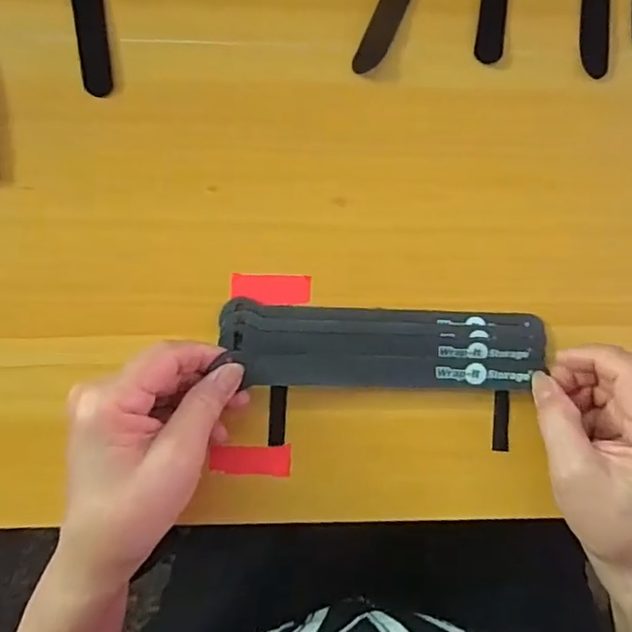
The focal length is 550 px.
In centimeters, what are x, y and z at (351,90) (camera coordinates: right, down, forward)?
(2.3, -14.3, 33.4)

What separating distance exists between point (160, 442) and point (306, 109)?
0.689 ft

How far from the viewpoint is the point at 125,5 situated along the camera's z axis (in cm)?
33.8

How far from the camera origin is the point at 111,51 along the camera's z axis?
340mm

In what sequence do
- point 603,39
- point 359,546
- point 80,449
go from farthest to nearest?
point 359,546, point 603,39, point 80,449

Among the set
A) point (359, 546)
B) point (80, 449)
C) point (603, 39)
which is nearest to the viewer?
point (80, 449)

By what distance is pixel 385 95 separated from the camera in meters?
0.330

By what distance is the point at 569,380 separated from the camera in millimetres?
317

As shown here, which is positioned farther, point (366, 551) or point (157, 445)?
point (366, 551)

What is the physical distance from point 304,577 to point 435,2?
0.466 meters

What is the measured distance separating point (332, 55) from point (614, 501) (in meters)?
0.300

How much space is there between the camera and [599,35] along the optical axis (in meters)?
0.319

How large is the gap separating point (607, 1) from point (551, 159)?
0.375 ft

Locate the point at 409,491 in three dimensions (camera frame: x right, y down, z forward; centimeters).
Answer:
(6.0, 10.8, 35.9)

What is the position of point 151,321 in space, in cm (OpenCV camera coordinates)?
(-9.9, 0.1, 35.2)

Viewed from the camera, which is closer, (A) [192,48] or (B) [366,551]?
(A) [192,48]

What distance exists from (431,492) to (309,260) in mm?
164

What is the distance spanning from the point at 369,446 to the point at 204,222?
17.5cm

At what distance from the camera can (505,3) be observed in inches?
12.76

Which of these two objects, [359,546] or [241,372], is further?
[359,546]

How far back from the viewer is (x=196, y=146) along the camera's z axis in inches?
13.67

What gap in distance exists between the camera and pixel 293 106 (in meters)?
0.341

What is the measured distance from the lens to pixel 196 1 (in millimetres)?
340
